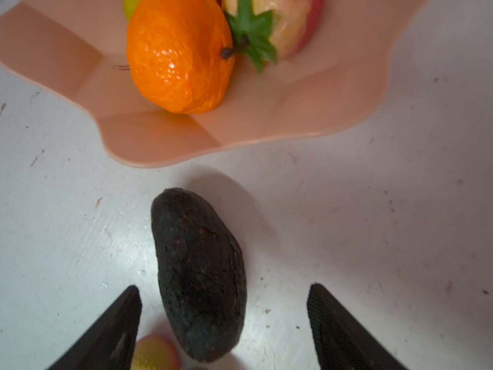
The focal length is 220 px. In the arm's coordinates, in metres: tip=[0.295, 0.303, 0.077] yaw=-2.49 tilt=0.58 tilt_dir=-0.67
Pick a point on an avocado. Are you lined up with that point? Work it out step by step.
Avocado: pixel (199, 253)
Spot straight below the gripper: (228, 275)
Error right in the image ≈ -0.016 m
Error up in the image ≈ 0.011 m
Image right, in the arm's axes = (cos(yaw), sin(yaw)) = (cos(-2.49), sin(-2.49)) = (-0.795, -0.606)
Image up, in the arm's axes = (-sin(yaw), cos(yaw)) = (0.606, -0.795)
Move = error right · image right + error up · image up = -0.016 · (-0.795, -0.606) + 0.011 · (0.606, -0.795) = (0.019, 0.001) m
New position = tip + move = (0.295, 0.303) + (0.019, 0.001) = (0.314, 0.304) m
Length of the move = √(0.019² + 0.001²) = 0.019 m
Lined up (within 0.02 m)? 0.019 < 0.02, so yes
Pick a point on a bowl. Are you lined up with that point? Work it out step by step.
Bowl: pixel (55, 39)
Spot straight below the gripper: (228, 275)
Error right in the image ≈ -0.114 m
Error up in the image ≈ 0.136 m
Image right, in the arm's axes = (cos(yaw), sin(yaw)) = (cos(-2.49), sin(-2.49)) = (-0.795, -0.606)
Image up, in the arm's axes = (-sin(yaw), cos(yaw)) = (0.606, -0.795)
Move = error right · image right + error up · image up = -0.114 · (-0.795, -0.606) + 0.136 · (0.606, -0.795) = (0.173, -0.039) m
New position = tip + move = (0.295, 0.303) + (0.173, -0.039) = (0.468, 0.264) m
Length of the move = √(0.173² + (-0.039)²) = 0.177 m
Lined up (within 0.02 m)? 0.177 ≥ 0.02, so no
